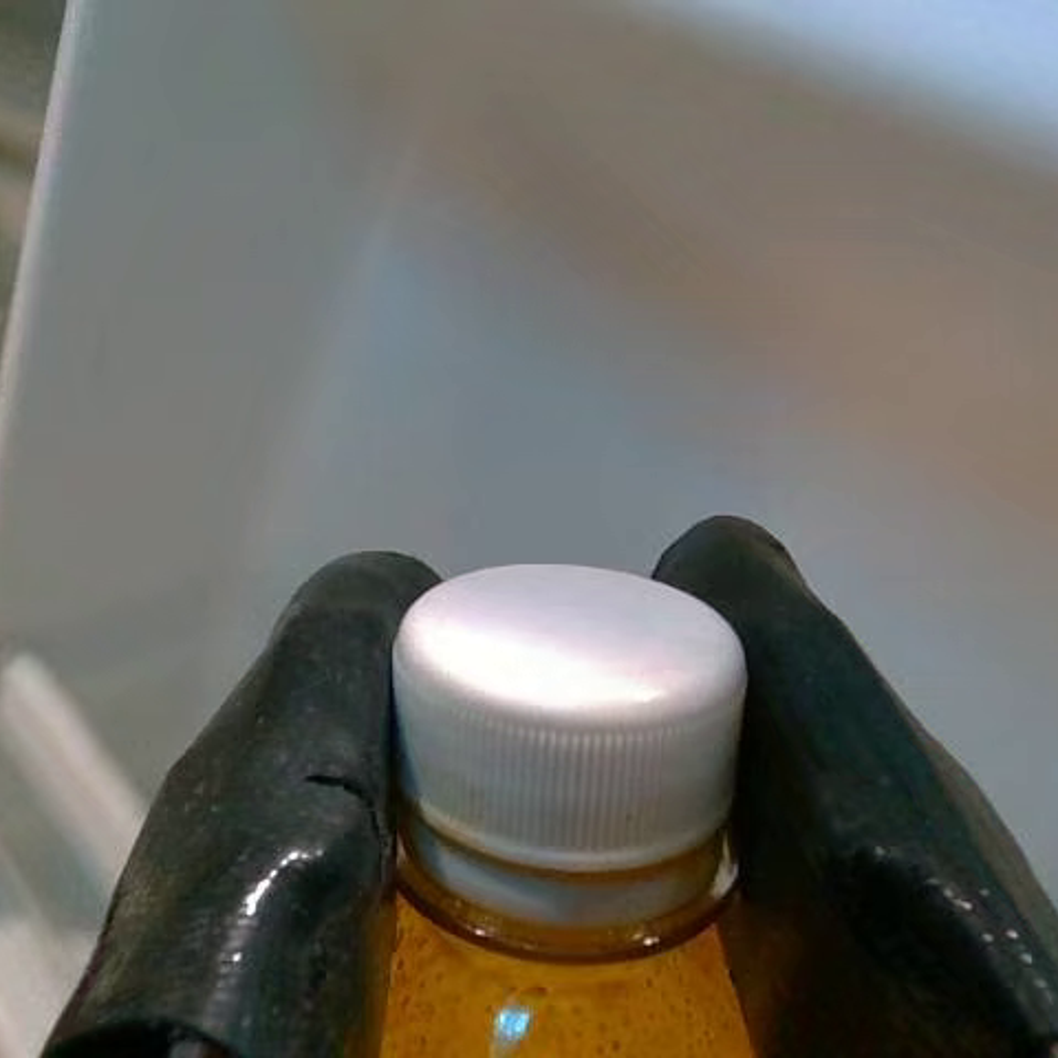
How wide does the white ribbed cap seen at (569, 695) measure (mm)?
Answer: 25
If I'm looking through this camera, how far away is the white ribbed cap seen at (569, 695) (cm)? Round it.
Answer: 6
